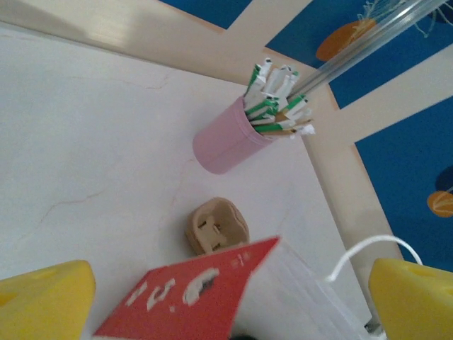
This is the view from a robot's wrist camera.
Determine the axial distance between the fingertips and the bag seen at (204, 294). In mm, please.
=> Depth-wise, along the approach, the bag seen at (204, 294) lies in front of the fingers by 89 millimetres.
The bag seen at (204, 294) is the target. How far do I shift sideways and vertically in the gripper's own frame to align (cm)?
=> The sideways and vertical offset from the gripper's axis to the bag seen at (204, 294) is 2.0 centimetres to the left and 11.6 centimetres down.
